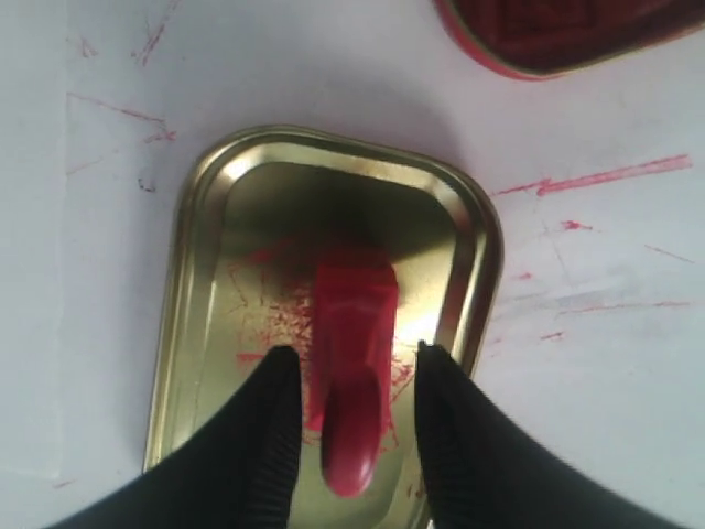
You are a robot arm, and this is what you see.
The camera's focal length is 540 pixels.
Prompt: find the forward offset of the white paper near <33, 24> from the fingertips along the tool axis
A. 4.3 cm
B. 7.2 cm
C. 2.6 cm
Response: A. 4.3 cm

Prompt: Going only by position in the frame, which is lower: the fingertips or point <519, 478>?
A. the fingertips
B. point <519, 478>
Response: B. point <519, 478>

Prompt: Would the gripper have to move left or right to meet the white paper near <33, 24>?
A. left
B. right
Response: A. left

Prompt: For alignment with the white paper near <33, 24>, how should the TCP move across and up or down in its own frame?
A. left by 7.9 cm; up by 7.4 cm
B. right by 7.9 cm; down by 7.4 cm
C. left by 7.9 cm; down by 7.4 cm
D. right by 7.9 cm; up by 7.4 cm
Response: A. left by 7.9 cm; up by 7.4 cm

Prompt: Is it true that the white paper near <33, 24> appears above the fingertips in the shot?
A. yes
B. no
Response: A. yes

